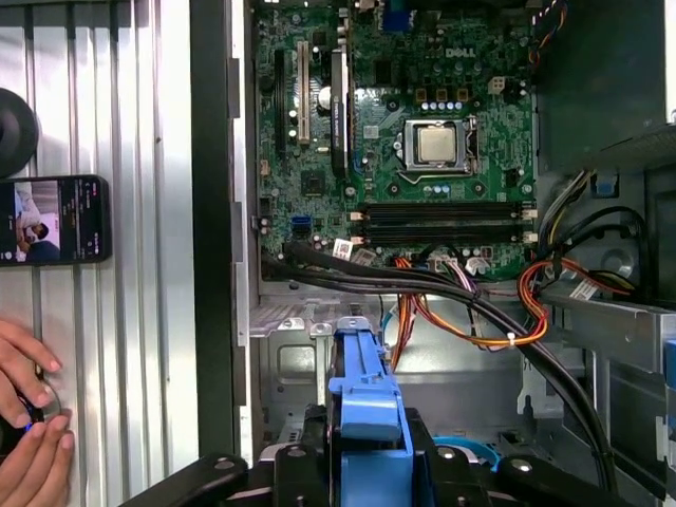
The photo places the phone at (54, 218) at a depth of 38 cm.
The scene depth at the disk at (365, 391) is 14 cm.
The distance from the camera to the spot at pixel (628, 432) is 25 cm.
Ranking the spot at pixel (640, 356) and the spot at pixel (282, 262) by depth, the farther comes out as the spot at pixel (282, 262).
